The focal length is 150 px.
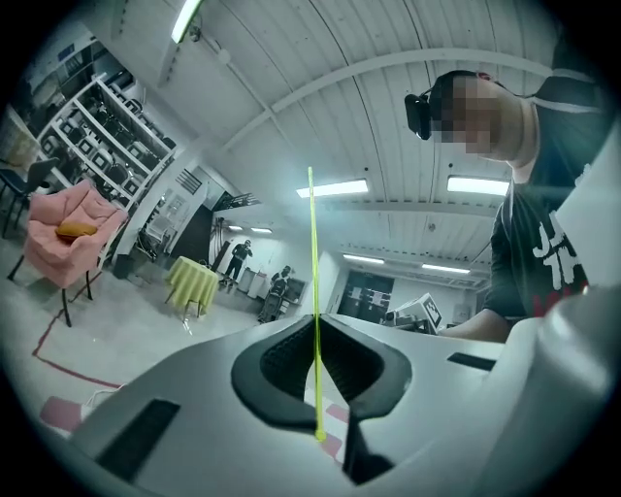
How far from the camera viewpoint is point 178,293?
127.5cm

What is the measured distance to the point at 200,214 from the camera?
6.146m

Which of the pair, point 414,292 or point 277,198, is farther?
point 414,292

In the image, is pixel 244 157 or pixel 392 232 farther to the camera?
pixel 392 232

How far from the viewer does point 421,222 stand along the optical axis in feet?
7.818

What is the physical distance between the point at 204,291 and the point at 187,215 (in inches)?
137.96

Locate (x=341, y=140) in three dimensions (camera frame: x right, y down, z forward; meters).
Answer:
(0.387, -1.403, 1.663)

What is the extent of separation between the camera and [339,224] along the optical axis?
363.4 centimetres

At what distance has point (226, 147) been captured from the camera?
2.156 metres

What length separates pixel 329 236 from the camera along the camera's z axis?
4336 mm

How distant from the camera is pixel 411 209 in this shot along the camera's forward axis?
2032 mm

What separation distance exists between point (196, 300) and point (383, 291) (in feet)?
17.704

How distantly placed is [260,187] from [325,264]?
8.867ft

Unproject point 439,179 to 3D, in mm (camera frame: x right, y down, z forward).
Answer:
(1725, -915, 1506)

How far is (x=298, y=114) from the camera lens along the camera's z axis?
1.494 meters

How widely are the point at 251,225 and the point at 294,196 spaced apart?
316.4cm

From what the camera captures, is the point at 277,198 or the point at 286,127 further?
the point at 277,198

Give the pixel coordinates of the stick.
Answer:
[314, 292]
